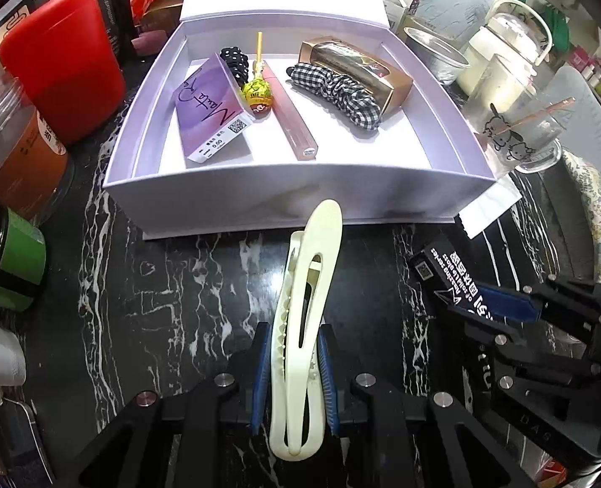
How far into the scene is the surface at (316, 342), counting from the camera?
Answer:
0.109 m.
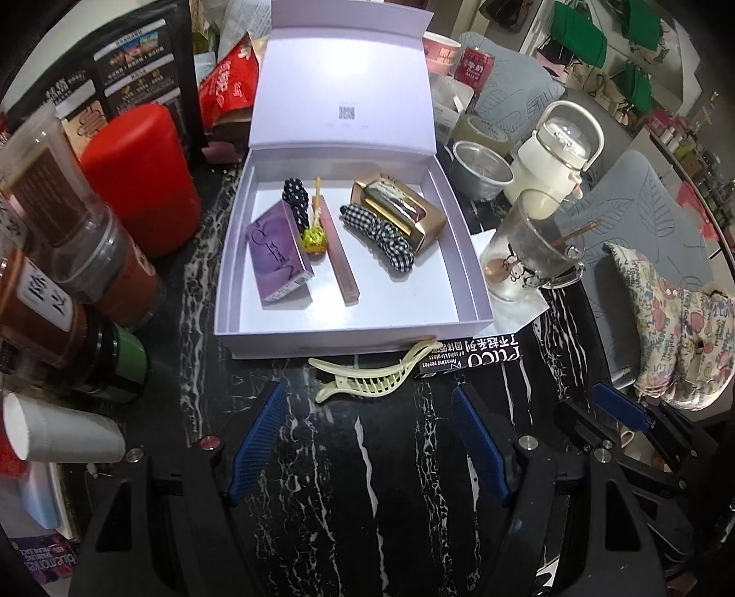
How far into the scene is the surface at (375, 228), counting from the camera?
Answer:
0.272 m.
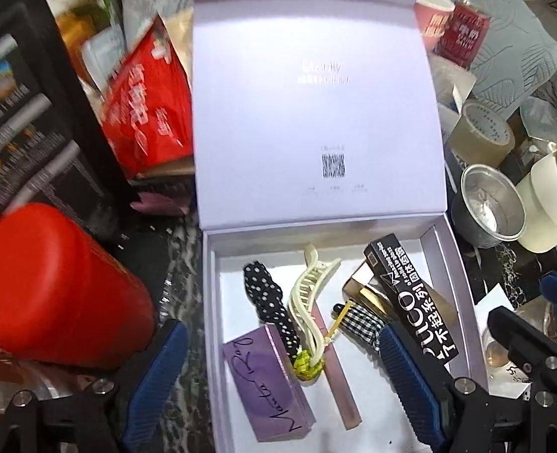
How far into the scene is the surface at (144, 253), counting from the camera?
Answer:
0.295 m.
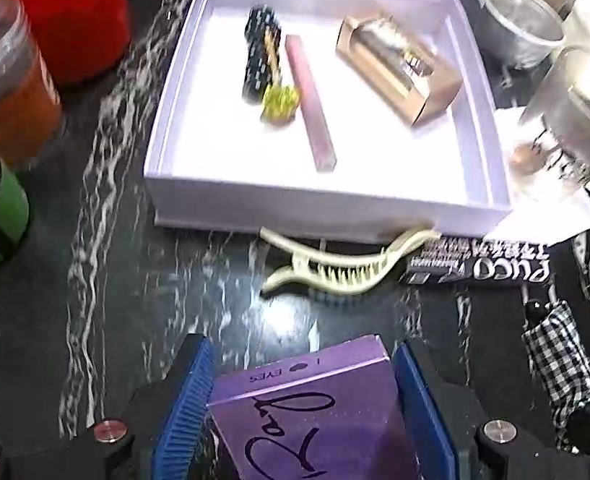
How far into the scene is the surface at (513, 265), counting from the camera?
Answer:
0.276 m.
